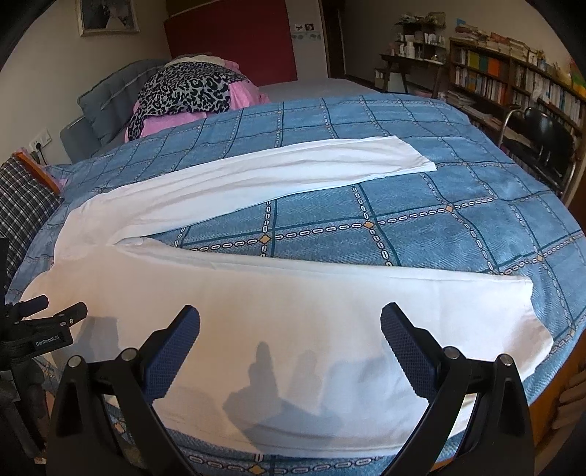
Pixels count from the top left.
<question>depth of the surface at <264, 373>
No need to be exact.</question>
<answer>Roughly 6 in.</answer>
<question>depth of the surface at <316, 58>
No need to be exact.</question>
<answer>Roughly 110 in.</answer>
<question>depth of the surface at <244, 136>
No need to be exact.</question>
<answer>Roughly 22 in.</answer>
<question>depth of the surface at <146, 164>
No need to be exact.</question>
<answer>Roughly 21 in.</answer>
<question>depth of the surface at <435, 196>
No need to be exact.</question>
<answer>Roughly 11 in.</answer>
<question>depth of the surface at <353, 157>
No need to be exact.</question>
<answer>Roughly 15 in.</answer>
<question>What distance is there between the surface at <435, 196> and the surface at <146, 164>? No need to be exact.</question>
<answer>I get 28 in.</answer>
